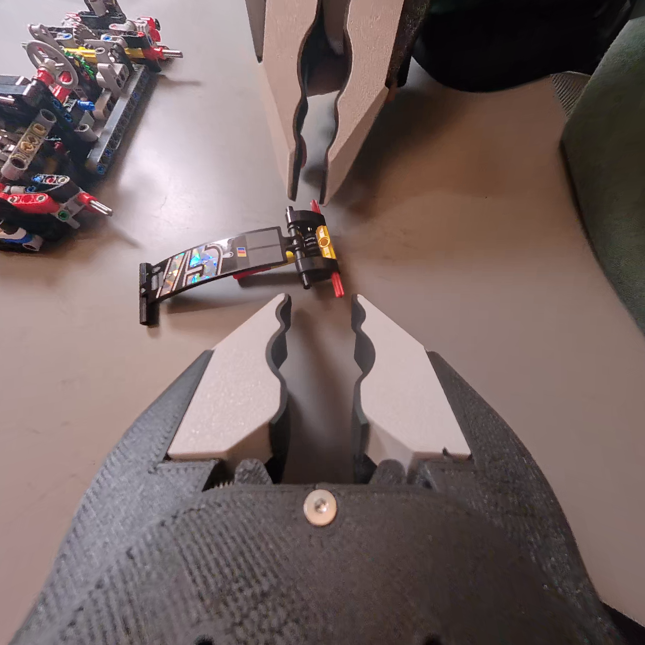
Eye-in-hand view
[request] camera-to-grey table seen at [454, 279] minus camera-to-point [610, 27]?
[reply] -6.5 centimetres
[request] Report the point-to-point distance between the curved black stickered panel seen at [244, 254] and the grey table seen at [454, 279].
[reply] 12.9 centimetres
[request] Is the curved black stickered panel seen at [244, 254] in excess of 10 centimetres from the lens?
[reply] Yes
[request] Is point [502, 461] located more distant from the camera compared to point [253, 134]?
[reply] No
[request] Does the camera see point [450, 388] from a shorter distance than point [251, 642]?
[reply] No
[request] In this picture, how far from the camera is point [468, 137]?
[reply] 21.5 centimetres
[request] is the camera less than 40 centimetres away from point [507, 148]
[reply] Yes
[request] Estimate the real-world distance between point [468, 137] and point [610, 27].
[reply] 17.8 centimetres
